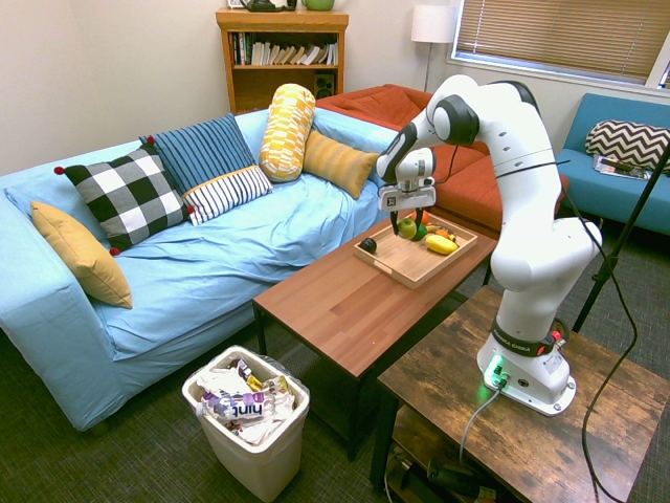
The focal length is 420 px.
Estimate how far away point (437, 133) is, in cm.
104.3
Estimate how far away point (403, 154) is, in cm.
113.8
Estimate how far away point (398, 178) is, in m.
1.247
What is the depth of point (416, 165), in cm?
123.7
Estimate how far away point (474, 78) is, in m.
0.941
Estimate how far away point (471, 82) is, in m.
0.932
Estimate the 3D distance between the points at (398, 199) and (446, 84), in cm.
49.3
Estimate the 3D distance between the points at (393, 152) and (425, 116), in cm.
15.3
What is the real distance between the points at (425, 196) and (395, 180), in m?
0.214
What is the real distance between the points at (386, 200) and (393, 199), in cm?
2.3
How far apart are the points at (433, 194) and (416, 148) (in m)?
0.345
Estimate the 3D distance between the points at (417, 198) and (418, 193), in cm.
1.8
